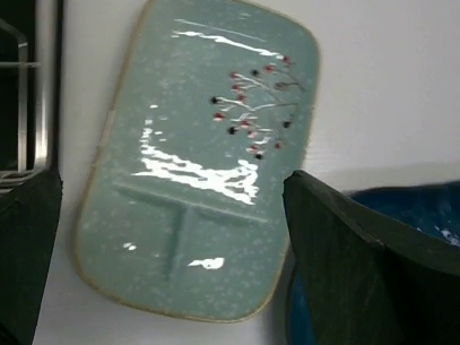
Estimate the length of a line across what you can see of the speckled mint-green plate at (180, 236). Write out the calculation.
Physical size ≈ 21.7 cm
Opposite edges: (160, 312), (249, 3)
Size in the image = √((249 - 160)² + (312 - 3)²) = 322 px
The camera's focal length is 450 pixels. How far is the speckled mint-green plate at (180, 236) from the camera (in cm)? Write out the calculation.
Distance = focal length · physical size / size in the image = 450 · 21.7 / 322 = 30.3 cm
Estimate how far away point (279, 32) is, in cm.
32.3
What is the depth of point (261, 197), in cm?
31.1
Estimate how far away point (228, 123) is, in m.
0.318
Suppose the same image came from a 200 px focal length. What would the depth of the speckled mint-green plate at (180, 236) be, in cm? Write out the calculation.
Distance = focal length · physical size / size in the image = 200 · 21.7 / 322 = 13.5 cm
